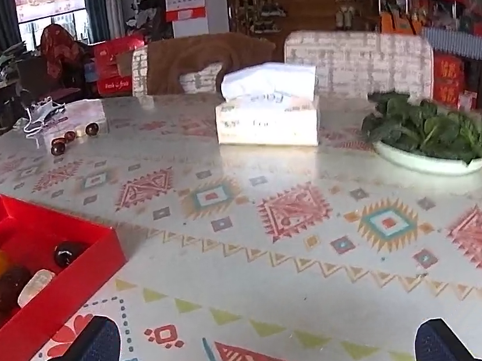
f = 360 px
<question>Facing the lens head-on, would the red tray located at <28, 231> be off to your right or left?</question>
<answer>right</answer>
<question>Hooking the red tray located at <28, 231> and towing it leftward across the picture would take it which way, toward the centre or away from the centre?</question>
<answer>away from the centre</answer>
